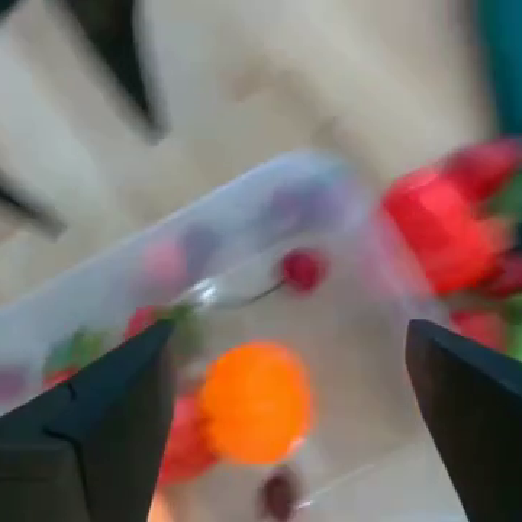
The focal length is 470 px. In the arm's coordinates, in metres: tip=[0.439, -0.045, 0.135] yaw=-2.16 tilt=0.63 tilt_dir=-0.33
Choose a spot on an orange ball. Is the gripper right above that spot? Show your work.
Orange ball: at (253, 402)
Where the gripper would land: (333, 360)
Gap right in the image ≈ -0.032 m
Gap up in the image ≈ -0.018 m
Image right, in the arm's axes = (cos(yaw), sin(yaw)) = (cos(-2.16), sin(-2.16)) = (-0.556, -0.831)
Image up, in the arm's axes = (-sin(yaw), cos(yaw)) = (0.831, -0.556)
Move = gap right × image right + gap up × image up = -0.032 × (-0.556, -0.831) + (-0.018) × (0.831, -0.556) = (0.003, 0.037) m
New position = tip + move = (0.439, -0.045) + (0.003, 0.037) = (0.442, -0.008) m
Length of the move = √(0.003² + 0.037²) = 0.037 m
Lined up (within 0.02 m)? 0.037 ≥ 0.02, so no
